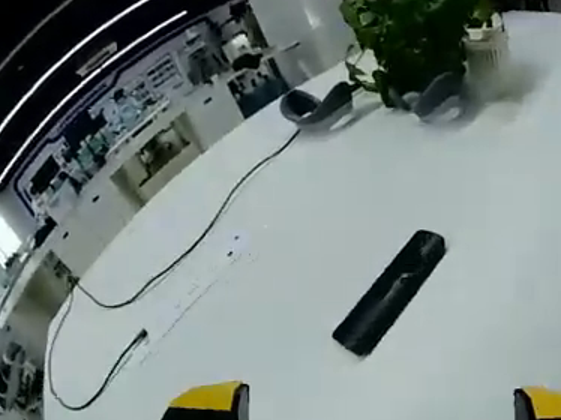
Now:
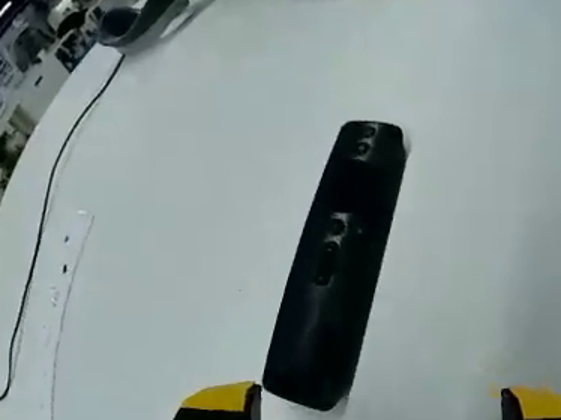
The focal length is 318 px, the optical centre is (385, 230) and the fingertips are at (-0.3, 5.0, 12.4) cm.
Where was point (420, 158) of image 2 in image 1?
[457, 256]
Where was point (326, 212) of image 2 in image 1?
[395, 271]
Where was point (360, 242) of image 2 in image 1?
[406, 289]
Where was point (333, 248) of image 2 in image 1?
[392, 287]
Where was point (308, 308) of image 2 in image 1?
[369, 310]
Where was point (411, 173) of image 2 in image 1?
[445, 262]
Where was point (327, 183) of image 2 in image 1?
[398, 259]
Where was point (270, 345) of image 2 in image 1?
[344, 322]
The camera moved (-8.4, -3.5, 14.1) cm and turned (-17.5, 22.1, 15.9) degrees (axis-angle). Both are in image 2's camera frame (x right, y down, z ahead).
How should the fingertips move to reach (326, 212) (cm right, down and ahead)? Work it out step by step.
Match in image 1: (395, 271)
Lens distortion: small
With the camera's turn undone = (395, 271) rotated by (17.5, -22.1, -15.9) degrees = (265, 186)
Shift in x = 265 - 326 = -61 px
Pixels from centre = 265 - 385 = -120 px
Depth = (focal length * move right - pixels from centre * move ahead) / shift = (318 * (-8.4) - (-120) * 14.1) / (-61) = (-2671.2 - (-1692)) / (-61) = -979.2 / (-61) = 16.1 cm
Right of the camera = (x - centre x) * depth / focal length = (326 - 385) * 16.1 / 318 = -3.0 cm
Down from the camera = (y - centre y) * depth / focal length = (212 - 230) * 16.1 / 318 = -0.9 cm
From the fingertips = (right, down, depth) - fingertips = (-3.0, -0.9, 16.1) - (-0.3, 5.0, 12.4) = (-2.7, -5.9, 3.7) cm
Would the fingertips close on that exact spot? no
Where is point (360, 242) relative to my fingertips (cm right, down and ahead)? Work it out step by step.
Match in image 1: (406, 289)
Lens distortion: small
With the camera's turn undone = (406, 289) rotated by (17.5, -22.1, -15.9) degrees = (283, 201)
Shift in x = 283 - 360 = -77 px
Pixels from centre = 283 - 385 = -102 px
Depth = (focal length * move right - pixels from centre * move ahead) / shift = (318 * (-8.4) - (-102) * 14.1) / (-77) = (-2671.2 - (-1438.2)) / (-77) = -1233 / (-77) = 16.0 cm
Right of the camera = (x - centre x) * depth / focal length = (360 - 385) * 16.0 / 318 = -1.3 cm
Down from the camera = (y - centre y) * depth / focal length = (242 - 230) * 16.0 / 318 = 0.6 cm
From the fingertips = (right, down, depth) - fingertips = (-1.3, 0.6, 16.0) - (-0.3, 5.0, 12.4) = (-1.0, -4.4, 3.6) cm
Would the fingertips close on that exact spot? no
